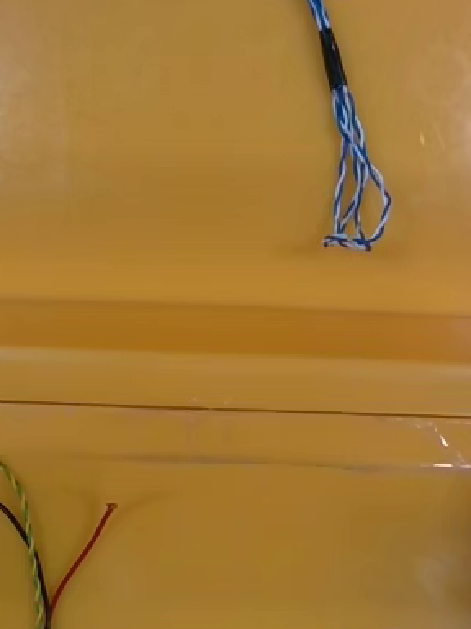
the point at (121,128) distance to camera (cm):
22.6
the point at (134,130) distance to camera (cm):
22.6
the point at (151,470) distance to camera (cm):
24.3
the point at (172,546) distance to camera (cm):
24.8
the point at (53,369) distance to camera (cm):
17.2
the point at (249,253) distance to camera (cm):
23.3
